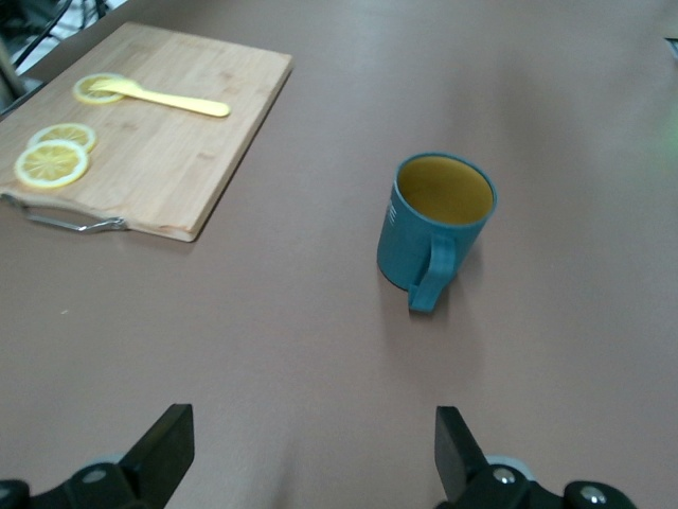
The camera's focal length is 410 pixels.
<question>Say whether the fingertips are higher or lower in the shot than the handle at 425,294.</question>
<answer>lower</answer>
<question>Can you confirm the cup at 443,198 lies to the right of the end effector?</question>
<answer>yes</answer>
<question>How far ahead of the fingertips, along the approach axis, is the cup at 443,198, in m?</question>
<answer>0.207</answer>
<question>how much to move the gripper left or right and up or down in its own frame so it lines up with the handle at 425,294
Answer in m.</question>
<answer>0.075 right, 0.021 up</answer>
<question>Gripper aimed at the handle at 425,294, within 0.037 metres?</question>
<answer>no</answer>
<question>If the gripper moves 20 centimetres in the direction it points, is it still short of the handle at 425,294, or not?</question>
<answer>no</answer>
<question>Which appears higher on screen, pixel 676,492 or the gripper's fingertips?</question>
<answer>the gripper's fingertips</answer>
